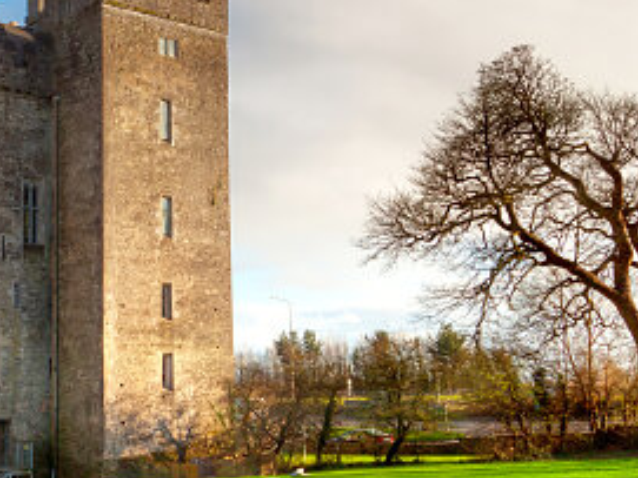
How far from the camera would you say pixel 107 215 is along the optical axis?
87.6 feet

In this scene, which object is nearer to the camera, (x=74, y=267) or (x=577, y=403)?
(x=74, y=267)

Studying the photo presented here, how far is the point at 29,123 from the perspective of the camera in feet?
92.9

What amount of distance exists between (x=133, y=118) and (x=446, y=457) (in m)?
14.7

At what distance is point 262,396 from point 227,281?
11.6ft

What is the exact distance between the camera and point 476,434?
34.9 m

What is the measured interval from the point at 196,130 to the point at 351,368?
11.9 m

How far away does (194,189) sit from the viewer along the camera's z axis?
28777 millimetres

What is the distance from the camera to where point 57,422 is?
2740cm

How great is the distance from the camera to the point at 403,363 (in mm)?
31788

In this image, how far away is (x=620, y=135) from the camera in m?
28.1

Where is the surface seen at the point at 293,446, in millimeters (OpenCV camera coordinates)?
(-788, 6148, 30400)

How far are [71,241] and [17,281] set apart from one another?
1.86 metres

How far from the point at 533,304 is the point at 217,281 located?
868 centimetres

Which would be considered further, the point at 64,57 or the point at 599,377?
the point at 599,377

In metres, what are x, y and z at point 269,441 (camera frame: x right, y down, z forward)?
(-1.41, 5.72, 28.86)

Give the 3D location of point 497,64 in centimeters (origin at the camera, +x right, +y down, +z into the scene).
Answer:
(478, -470, 2841)

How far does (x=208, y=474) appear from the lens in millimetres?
26656

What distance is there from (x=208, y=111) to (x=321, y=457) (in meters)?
11.3

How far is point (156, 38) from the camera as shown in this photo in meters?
28.5
